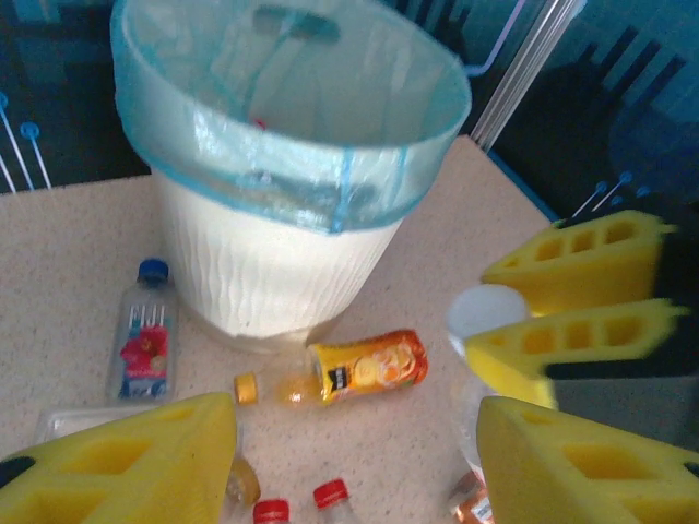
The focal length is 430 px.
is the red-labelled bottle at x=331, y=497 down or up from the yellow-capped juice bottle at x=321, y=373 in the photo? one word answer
down
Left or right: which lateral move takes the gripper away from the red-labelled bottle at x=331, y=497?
right
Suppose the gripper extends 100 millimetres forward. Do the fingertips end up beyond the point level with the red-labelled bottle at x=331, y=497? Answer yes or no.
no
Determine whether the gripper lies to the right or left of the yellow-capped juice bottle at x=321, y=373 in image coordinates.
right
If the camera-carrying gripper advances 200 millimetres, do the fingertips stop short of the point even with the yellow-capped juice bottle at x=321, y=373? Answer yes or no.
yes
